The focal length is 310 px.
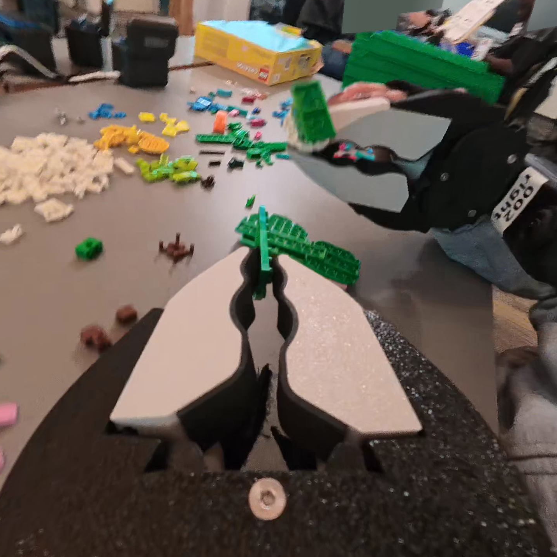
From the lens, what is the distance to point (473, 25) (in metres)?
2.023

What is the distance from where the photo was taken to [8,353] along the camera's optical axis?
6.41 inches

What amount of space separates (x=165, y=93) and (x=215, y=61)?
249 mm

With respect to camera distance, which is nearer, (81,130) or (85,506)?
(85,506)

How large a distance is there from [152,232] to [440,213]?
0.224 m

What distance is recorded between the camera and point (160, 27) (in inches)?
16.72

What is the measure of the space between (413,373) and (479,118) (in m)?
0.188

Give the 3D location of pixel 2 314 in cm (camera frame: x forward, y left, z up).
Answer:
(17.6, 16.3, -2.1)

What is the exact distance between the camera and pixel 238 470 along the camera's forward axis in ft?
0.512

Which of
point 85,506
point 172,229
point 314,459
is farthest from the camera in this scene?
point 172,229

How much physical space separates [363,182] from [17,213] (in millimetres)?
259

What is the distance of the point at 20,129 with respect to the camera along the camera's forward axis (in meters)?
0.313

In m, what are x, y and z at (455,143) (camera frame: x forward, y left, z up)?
(0.203, -0.109, 0.084)

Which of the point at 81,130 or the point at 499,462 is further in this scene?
the point at 81,130

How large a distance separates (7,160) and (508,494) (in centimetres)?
37.4

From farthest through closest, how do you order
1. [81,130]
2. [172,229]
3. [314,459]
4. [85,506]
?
[81,130], [172,229], [314,459], [85,506]

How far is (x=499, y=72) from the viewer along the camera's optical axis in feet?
8.108

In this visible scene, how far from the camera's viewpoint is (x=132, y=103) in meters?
0.427

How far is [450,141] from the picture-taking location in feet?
0.672

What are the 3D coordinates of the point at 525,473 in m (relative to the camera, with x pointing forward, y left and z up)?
(0.195, -0.147, -0.117)

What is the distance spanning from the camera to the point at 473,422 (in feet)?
0.218

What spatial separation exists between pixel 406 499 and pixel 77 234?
0.266 meters

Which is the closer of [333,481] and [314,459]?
[333,481]
